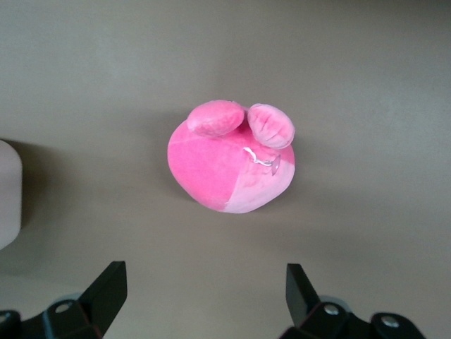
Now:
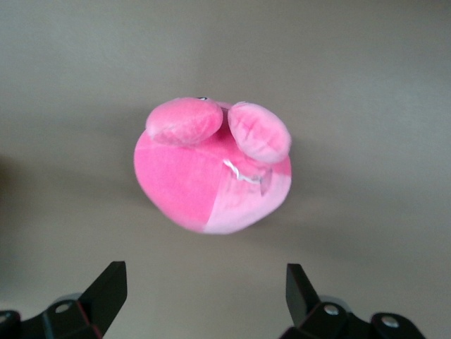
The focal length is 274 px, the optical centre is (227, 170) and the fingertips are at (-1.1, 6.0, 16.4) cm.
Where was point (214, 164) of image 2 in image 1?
[236, 151]
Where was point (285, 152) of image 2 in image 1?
[290, 140]
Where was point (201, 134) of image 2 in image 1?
[229, 127]
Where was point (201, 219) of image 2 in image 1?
[224, 197]
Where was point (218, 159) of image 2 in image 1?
[239, 147]
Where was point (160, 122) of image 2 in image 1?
[200, 117]
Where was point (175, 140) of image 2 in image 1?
[211, 130]
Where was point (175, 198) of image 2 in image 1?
[204, 180]
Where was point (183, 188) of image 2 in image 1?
[211, 171]
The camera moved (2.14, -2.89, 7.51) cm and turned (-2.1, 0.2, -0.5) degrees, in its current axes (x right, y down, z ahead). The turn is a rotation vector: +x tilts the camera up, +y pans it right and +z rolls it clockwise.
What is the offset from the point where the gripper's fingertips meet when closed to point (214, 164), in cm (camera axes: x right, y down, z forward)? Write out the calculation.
In image 1: (236, 151)
Lens distortion: small
Without the rotation = (236, 151) rotated by (2.1, -0.2, 0.5) degrees = (235, 141)
Disparity in y = 141 − 164 = -23 px
Pixels from centre = 141 − 170 = -29 px
Depth = (focal length × move down − pixels from centre × move ahead) / disparity = (274 × (-2.89) − (-29) × 7.51) / (-23) = (-791.86 − (-217.79)) / (-23) = -574.07 / (-23) = 25.0 cm
Right of the camera = (x − centre x) × depth / focal length = (214 − 227) × 25.0 / 274 = -1.2 cm
Down from the camera = (y − centre y) × depth / focal length = (164 − 170) × 25.0 / 274 = -0.5 cm
From the fingertips = (right, down, depth) − fingertips = (-1.2, -0.5, 25.0) − (-1.1, 6.0, 16.4) = (-0.1, -6.5, 8.6) cm
Between the fingers? no
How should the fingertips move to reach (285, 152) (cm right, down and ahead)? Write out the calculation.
In image 1: (290, 140)
Lens distortion: small
Without the rotation = (290, 140) rotated by (2.1, -0.2, 0.5) degrees = (290, 130)
Disparity in y = 130 − 152 = -22 px
Pixels from centre = 130 − 170 = -40 px
Depth = (focal length × move down − pixels from centre × move ahead) / disparity = (274 × (-2.89) − (-40) × 7.51) / (-22) = (-791.86 − (-300.4)) / (-22) = -491.46 / (-22) = 22.3 cm
Right of the camera = (x − centre x) × depth / focal length = (285 − 227) × 22.3 / 274 = 4.7 cm
Down from the camera = (y − centre y) × depth / focal length = (152 − 170) × 22.3 / 274 = -1.5 cm
From the fingertips = (right, down, depth) − fingertips = (4.7, -1.5, 22.3) − (-1.1, 6.0, 16.4) = (5.8, -7.5, 5.9) cm
Between the fingers? no
